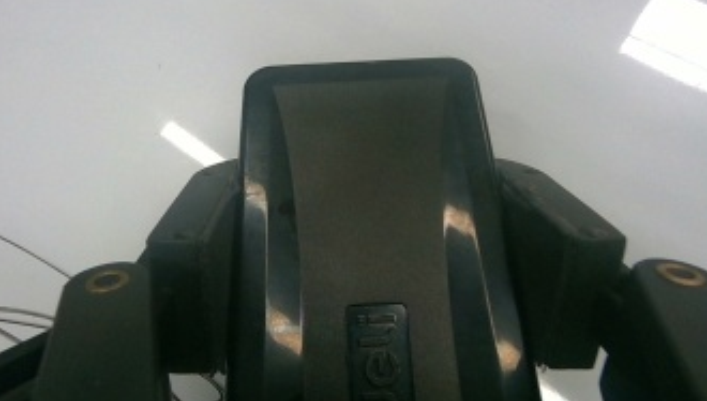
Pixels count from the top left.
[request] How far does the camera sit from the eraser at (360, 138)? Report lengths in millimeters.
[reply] 89
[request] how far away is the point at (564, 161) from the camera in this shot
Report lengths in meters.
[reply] 0.124
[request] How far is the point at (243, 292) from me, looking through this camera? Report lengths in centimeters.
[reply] 7.8
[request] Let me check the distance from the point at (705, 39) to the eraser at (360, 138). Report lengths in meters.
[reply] 0.122
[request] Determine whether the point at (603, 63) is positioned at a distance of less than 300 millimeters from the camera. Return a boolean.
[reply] True
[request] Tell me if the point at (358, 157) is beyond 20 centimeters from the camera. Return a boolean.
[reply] False
